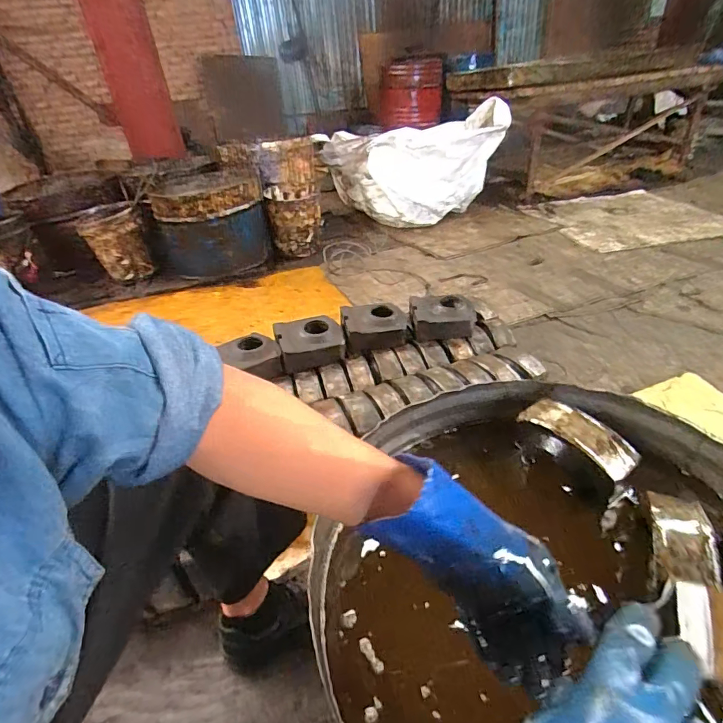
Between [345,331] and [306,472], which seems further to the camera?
[345,331]

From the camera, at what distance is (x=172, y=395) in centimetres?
30.8

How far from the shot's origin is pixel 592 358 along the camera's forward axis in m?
1.544

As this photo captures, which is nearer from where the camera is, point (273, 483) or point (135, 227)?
point (273, 483)

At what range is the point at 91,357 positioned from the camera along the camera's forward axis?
0.265 metres

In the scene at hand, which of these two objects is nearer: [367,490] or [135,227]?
[367,490]

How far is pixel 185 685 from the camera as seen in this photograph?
0.755 m

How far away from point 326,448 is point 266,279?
2.137 meters

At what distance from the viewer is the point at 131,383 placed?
0.283 m

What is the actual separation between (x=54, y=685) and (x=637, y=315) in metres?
2.020

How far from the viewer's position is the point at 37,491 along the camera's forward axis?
0.759ft

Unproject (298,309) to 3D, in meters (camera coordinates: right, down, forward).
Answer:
(-0.311, -0.256, 2.127)

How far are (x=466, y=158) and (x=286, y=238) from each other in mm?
1203

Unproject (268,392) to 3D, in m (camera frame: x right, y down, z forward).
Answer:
(-0.080, 0.027, 0.368)

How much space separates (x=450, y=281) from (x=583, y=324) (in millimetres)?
672

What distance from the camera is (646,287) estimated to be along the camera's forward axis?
6.370 feet

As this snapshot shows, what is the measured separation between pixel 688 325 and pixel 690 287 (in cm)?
31.5

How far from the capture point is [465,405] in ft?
2.428

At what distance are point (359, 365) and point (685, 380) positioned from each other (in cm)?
101.1

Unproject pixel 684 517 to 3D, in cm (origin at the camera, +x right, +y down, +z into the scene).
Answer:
(39.6, 19.1, 52.9)

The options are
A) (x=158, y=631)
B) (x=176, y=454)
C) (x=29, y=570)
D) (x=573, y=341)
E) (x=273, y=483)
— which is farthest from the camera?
(x=573, y=341)

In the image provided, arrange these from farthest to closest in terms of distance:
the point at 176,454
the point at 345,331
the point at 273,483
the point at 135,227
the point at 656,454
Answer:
1. the point at 135,227
2. the point at 345,331
3. the point at 656,454
4. the point at 273,483
5. the point at 176,454

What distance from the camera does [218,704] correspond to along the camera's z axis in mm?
717
